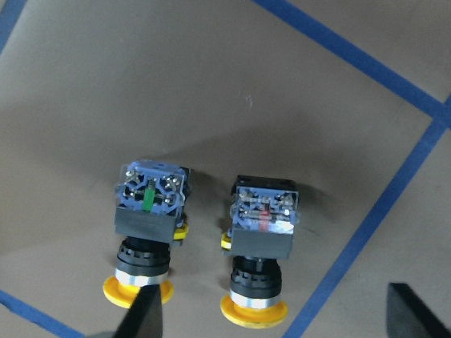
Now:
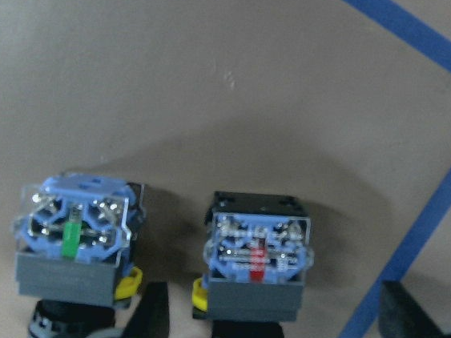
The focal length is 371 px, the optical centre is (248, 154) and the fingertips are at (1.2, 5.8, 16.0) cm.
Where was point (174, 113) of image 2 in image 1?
[212, 122]
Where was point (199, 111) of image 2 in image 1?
[229, 121]
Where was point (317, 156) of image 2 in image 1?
[308, 154]
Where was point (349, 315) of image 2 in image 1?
[329, 266]
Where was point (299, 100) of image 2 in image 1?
[296, 115]
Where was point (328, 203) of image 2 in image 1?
[314, 185]
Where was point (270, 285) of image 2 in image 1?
[271, 233]
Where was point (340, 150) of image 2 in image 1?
[323, 150]
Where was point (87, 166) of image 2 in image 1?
[154, 156]
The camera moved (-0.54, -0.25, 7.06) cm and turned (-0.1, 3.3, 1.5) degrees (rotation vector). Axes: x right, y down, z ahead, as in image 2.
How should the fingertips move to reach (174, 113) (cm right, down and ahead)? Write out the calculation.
Same point in image 1: (212, 122)
Lens distortion: small
Corrected for the turn = (212, 122) rotated by (0.1, -3.3, -1.5) degrees = (189, 122)
Parallax in x = 189 - 174 = 15 px
Pixels from centre = 189 - 248 = -59 px
Depth = (focal length * move right - pixels from centre * move ahead) / parallax = (371 * (-0.54) - (-59) * 7.06) / 15 = (-200.34 - (-416.54)) / 15 = 216.2 / 15 = 14.4 cm
Right of the camera = (x - centre x) * depth / focal length = (174 - 248) * 14.4 / 371 = -2.9 cm
Down from the camera = (y - centre y) * depth / focal length = (113 - 154) * 14.4 / 371 = -1.6 cm
Offset = (right, down, depth) - fingertips = (-2.9, -1.6, 14.4) - (1.2, 5.8, 16.0) = (-4.1, -7.4, -1.6) cm
Between the fingers? no
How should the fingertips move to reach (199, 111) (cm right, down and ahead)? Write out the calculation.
Same point in image 1: (229, 121)
Lens distortion: small
Corrected for the turn = (229, 121) rotated by (0.1, -3.3, -1.5) degrees = (207, 121)
Parallax in y = 121 - 111 = 10 px
Pixels from centre = 121 - 154 = -33 px
Depth = (focal length * move down - pixels from centre * move ahead) / parallax = (371 * (-0.25) - (-33) * 7.06) / 10 = (-92.75 - (-232.98)) / 10 = 140.23 / 10 = 14.0 cm
Right of the camera = (x - centre x) * depth / focal length = (199 - 248) * 14.0 / 371 = -1.8 cm
Down from the camera = (y - centre y) * depth / focal length = (111 - 154) * 14.0 / 371 = -1.6 cm
Offset = (right, down, depth) - fingertips = (-1.8, -1.6, 14.0) - (1.2, 5.8, 16.0) = (-3.0, -7.4, -2.0) cm
Between the fingers? no
